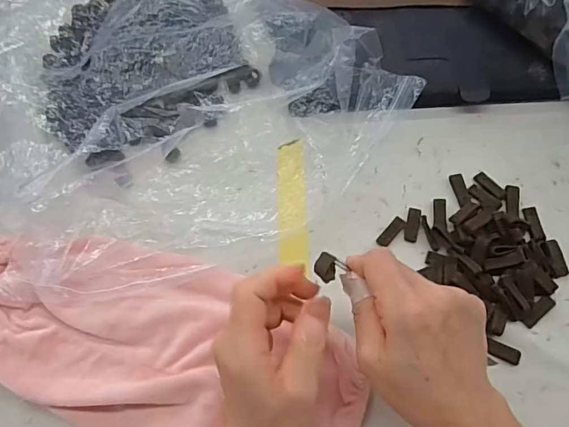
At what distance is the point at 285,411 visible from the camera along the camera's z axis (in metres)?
0.245

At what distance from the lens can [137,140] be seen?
1.023 feet

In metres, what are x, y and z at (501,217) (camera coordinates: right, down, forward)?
(0.173, 0.003, 0.360)

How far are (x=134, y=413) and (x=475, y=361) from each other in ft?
0.741

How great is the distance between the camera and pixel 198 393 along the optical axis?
310 mm

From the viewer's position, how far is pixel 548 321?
0.340 meters

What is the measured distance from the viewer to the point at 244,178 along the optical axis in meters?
0.401

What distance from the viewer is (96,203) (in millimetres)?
342

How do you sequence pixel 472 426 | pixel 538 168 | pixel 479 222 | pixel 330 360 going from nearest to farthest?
1. pixel 472 426
2. pixel 330 360
3. pixel 479 222
4. pixel 538 168

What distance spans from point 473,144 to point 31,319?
0.387m

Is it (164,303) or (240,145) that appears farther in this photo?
(240,145)

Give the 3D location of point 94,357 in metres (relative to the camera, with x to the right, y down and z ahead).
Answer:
(-0.136, 0.102, 0.322)

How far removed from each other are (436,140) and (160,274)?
0.875 ft

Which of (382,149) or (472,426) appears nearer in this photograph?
(472,426)

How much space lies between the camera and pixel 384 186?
39.4 centimetres

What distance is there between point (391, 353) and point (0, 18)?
44.1 centimetres

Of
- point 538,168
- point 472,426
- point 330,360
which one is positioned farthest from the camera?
point 538,168

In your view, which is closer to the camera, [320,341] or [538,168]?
[320,341]

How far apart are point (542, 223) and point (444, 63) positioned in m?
0.169

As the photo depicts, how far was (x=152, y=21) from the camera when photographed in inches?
16.18

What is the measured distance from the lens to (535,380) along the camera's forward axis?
324mm

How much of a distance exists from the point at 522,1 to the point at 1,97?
18.37 inches

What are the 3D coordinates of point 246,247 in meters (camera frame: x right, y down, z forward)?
(-0.031, 0.027, 0.366)
